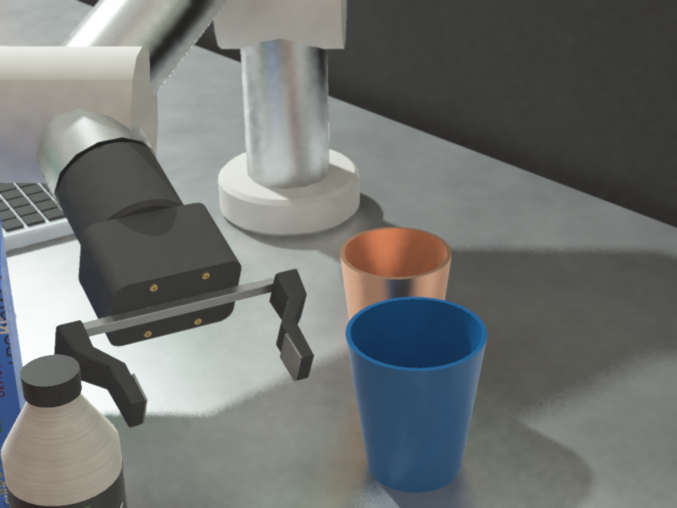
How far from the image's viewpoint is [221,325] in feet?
3.368

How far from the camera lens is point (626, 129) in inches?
46.87

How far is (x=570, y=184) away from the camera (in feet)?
4.138

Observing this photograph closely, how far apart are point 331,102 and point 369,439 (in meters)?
0.652

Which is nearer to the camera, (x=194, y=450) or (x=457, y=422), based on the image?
(x=457, y=422)

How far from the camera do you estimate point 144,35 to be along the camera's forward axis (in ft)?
3.099

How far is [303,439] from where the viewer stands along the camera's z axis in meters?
0.895

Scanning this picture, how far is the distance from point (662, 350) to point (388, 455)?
0.263 metres

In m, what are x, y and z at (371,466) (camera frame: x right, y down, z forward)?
(0.021, 0.135, 0.855)

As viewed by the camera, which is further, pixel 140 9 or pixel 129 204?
pixel 140 9

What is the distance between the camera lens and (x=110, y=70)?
89.3 centimetres

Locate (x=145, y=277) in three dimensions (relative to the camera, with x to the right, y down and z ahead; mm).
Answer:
(-115, 14, 798)

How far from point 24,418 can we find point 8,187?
1.832 ft

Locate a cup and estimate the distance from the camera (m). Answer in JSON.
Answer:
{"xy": [415, 401], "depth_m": 0.799}

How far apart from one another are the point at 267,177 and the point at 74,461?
50.7cm

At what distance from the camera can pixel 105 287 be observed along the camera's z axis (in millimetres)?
803

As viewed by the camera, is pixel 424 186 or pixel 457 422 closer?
pixel 457 422

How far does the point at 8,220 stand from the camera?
115.4 centimetres
